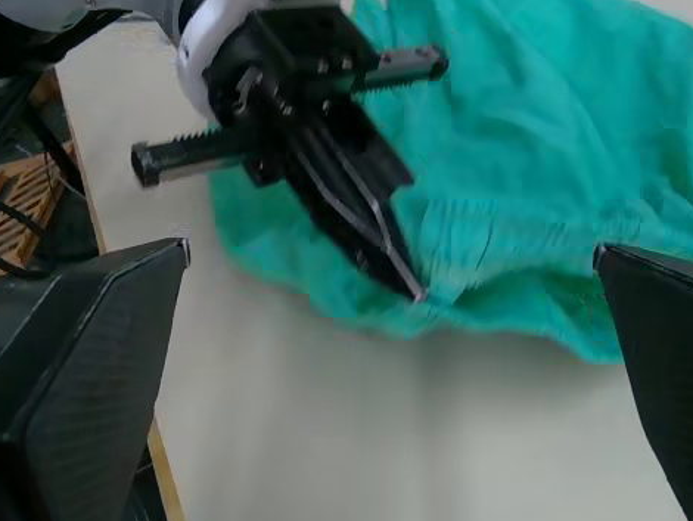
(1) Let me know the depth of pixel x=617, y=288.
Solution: I'd say 0.097 meters.
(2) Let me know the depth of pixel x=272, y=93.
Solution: I'd say 0.182 meters.
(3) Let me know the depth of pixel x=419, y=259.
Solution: I'd say 0.195 meters.
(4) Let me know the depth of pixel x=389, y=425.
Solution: I'd say 0.232 meters.
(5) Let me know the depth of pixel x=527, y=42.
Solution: I'd say 0.319 meters.
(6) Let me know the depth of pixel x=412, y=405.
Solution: I'd say 0.234 meters.
